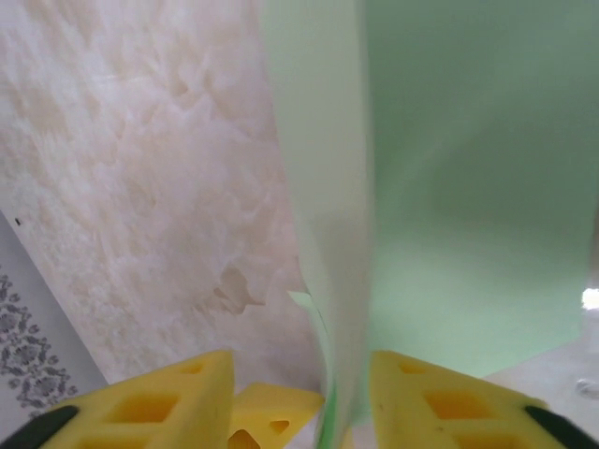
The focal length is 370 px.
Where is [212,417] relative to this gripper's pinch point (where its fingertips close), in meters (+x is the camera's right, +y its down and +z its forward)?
(-0.018, 0.003, -0.019)

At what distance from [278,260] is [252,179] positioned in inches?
1.56

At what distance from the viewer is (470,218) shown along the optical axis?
10.4cm

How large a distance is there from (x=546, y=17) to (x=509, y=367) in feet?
0.320

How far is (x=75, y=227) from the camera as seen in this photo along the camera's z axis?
0.354m

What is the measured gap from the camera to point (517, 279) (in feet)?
0.334

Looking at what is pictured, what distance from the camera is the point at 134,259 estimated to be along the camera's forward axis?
11.31 inches

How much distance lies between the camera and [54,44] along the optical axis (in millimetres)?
229

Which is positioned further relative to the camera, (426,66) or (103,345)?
(103,345)

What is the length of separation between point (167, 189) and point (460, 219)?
6.46 inches

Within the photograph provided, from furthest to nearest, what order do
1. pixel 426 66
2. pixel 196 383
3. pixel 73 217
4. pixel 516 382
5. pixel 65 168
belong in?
pixel 73 217 > pixel 65 168 > pixel 516 382 > pixel 426 66 > pixel 196 383

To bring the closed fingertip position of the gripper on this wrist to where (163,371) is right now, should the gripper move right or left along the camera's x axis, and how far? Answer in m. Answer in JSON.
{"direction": "left", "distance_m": 0.030}

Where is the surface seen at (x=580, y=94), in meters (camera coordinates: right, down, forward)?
(0.062, -0.030, 0.081)

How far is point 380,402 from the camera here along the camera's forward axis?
8.0cm

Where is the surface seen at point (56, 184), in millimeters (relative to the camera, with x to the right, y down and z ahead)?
(-227, -41, 339)

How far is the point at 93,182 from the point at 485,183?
0.908ft

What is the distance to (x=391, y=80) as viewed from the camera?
0.103 metres

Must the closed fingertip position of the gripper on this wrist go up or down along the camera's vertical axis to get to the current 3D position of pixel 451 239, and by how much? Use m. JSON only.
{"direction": "up", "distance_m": 0.032}

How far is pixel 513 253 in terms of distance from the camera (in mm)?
100

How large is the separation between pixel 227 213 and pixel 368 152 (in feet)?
0.293

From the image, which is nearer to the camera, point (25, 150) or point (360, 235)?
point (360, 235)

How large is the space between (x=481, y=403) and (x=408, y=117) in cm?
7.4

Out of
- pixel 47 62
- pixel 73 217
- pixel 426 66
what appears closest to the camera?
pixel 426 66

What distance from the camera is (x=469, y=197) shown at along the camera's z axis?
102 mm

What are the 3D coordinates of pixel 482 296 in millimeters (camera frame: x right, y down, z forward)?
(55, 20, 110)

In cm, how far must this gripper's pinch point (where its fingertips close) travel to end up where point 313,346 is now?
9.2

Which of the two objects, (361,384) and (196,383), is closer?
(196,383)
